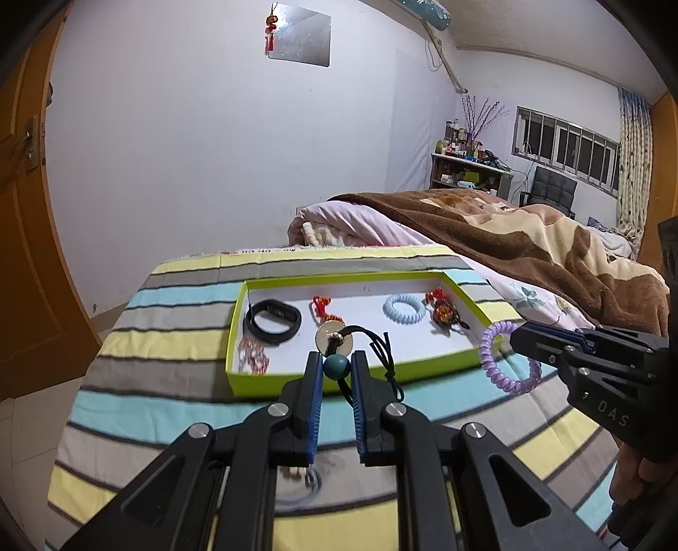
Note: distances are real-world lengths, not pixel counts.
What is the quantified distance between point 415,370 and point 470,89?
296.6 cm

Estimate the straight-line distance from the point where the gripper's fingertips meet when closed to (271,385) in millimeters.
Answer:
97

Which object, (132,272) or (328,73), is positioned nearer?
(132,272)

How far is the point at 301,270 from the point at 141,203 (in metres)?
0.987

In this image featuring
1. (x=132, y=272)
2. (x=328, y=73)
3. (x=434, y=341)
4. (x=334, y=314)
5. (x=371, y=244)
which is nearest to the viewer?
(x=434, y=341)

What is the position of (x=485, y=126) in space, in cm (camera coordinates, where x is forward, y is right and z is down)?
(187.7, 148.6, -162.8)

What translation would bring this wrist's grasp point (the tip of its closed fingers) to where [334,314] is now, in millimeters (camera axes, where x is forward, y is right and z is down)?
(184, 0, -7)

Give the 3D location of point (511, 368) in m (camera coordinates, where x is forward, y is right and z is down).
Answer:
(0.242, 0.204, 0.089)

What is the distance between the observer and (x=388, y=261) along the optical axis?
44.0cm

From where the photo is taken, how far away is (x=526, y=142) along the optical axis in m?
1.689

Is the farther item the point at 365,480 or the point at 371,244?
the point at 371,244

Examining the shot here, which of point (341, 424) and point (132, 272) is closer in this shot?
point (341, 424)

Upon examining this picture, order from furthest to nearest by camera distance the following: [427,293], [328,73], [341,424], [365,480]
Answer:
[328,73], [427,293], [341,424], [365,480]

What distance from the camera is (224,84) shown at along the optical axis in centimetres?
82.8

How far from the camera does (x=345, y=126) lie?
137.1 centimetres

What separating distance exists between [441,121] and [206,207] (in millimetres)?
2222

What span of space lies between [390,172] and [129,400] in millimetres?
2031

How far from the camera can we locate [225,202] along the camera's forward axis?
1.150 meters

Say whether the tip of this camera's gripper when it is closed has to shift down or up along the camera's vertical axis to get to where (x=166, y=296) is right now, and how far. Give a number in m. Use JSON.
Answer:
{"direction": "up", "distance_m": 0.027}

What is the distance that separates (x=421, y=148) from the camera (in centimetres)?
194.2

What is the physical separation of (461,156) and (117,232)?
268.6cm

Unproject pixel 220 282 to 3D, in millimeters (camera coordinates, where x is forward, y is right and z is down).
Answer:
(364, -171, -14)

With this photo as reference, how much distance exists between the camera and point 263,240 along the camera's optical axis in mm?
1389

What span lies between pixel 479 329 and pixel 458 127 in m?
2.673

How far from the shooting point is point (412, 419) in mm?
68

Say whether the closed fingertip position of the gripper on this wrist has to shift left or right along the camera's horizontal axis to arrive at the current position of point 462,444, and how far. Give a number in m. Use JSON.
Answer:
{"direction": "right", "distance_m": 0.036}

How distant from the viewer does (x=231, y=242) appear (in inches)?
50.00
